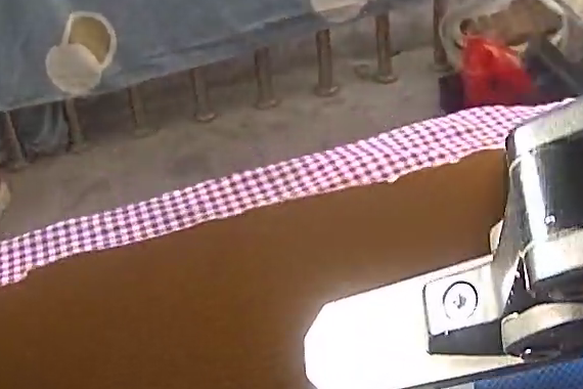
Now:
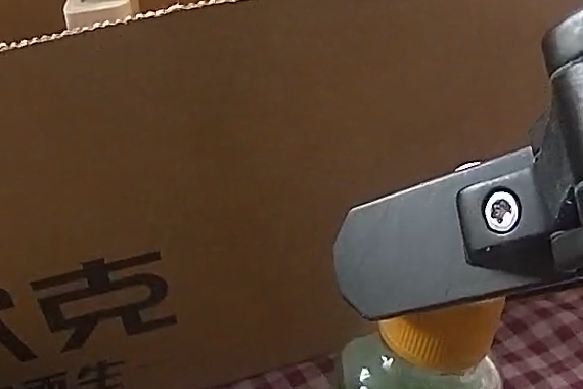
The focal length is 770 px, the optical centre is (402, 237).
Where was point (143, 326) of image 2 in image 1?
out of view
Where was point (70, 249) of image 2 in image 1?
out of view
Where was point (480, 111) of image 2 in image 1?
out of view
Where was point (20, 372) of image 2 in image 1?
out of view
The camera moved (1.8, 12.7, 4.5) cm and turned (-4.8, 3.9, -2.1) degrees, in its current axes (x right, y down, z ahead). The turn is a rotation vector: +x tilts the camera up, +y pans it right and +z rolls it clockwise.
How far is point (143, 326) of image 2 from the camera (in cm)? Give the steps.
Same point in image 1: out of view, so can't triangulate
Depth by eye ~ 17.3 cm
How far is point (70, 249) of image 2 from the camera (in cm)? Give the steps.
Same point in image 1: out of view, so can't triangulate
Depth by eye ~ 15.0 cm
